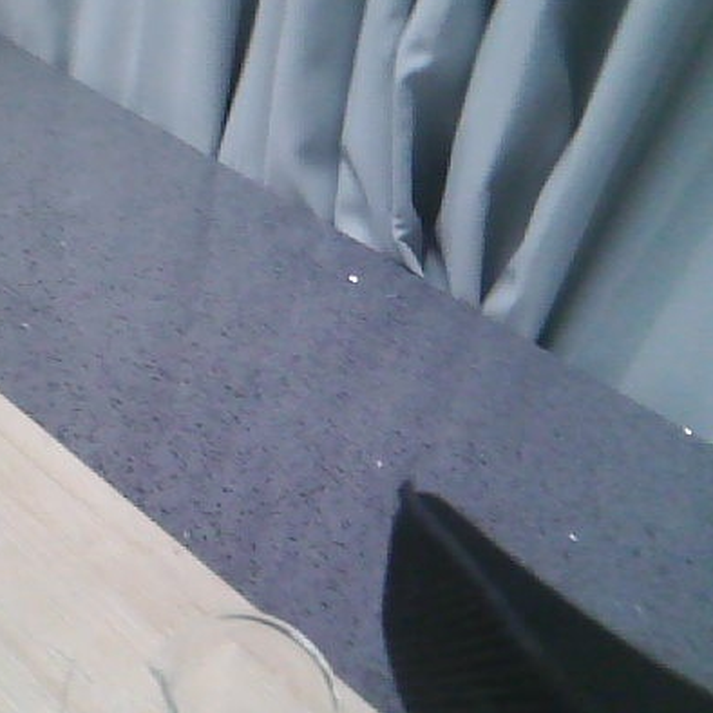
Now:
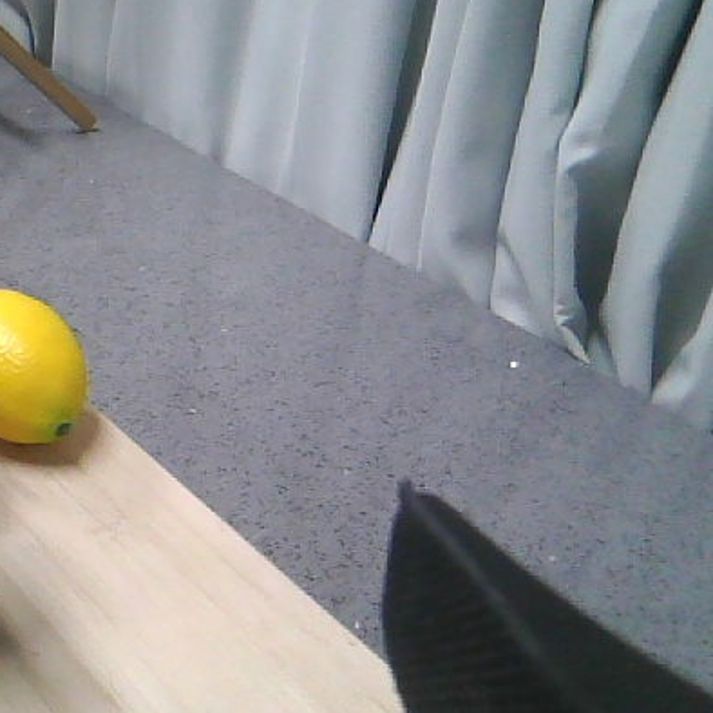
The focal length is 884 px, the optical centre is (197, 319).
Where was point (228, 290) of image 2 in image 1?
[68, 202]
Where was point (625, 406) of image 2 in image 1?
[455, 317]
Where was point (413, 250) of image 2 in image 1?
[260, 165]
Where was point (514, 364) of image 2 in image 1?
[354, 279]
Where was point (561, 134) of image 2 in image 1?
[399, 41]
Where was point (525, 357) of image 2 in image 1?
[364, 272]
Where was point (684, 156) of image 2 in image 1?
[515, 66]
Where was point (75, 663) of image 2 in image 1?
out of view
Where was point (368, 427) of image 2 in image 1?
[207, 340]
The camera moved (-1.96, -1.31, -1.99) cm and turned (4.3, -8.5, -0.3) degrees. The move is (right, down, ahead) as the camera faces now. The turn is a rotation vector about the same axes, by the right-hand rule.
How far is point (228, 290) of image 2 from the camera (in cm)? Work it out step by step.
In image 1: (68, 202)
Lens distortion: small
Without the rotation = (68, 202) rotated by (-4.3, 8.5, 0.3) degrees = (201, 270)
Disparity in x = 201 - 228 = -27 px
Pixels from centre = 201 - 197 = 4 px
Depth = (focal length * move right - pixels from centre * move ahead) / disparity = (884 * (-1.96) - 4 * (-1.99)) / (-27) = (-1732.64 - (-7.96)) / (-27) = -1724.68 / (-27) = 63.9 cm
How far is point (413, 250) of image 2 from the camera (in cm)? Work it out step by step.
In image 1: (260, 165)
Lens distortion: small
Without the rotation = (260, 165) rotated by (-4.3, 8.5, 0.3) degrees = (394, 231)
Disparity in x = 394 - 413 = -19 px
Pixels from centre = 394 - 197 = 197 px
Depth = (focal length * move right - pixels from centre * move ahead) / disparity = (884 * (-1.96) - 197 * (-1.99)) / (-19) = (-1732.64 - (-392.03)) / (-19) = -1340.61 / (-19) = 70.6 cm
